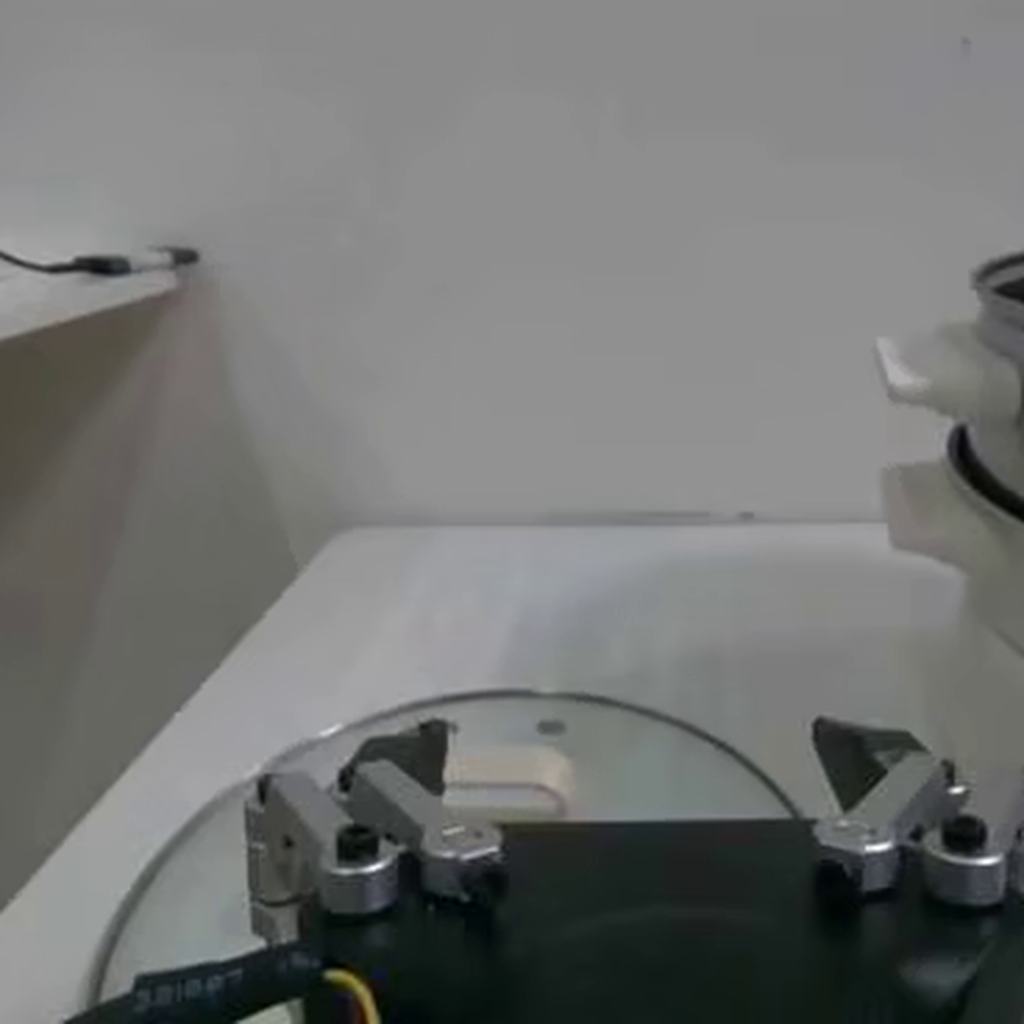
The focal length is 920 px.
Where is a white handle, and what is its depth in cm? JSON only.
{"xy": [944, 374], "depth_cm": 33.2}
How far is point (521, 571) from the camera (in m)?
0.64
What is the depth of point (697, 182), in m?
0.62
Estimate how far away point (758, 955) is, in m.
0.14
